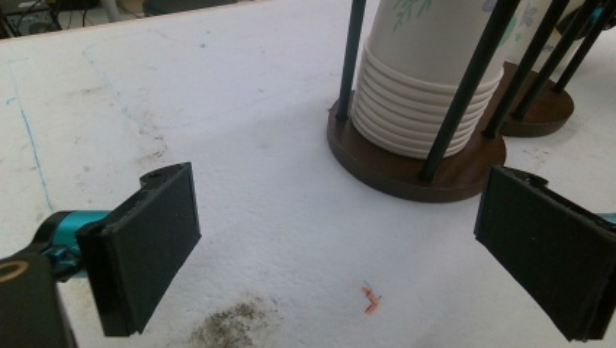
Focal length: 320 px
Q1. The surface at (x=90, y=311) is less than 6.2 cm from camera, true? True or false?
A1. False

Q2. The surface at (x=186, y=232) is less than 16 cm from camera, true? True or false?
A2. True

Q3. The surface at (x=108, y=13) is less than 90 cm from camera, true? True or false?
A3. False

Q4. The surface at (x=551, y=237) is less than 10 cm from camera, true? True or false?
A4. True

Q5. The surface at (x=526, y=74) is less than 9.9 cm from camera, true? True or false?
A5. False

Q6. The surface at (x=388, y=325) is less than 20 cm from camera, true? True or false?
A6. True

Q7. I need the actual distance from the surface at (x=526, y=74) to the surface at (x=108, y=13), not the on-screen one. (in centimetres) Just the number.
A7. 180.5

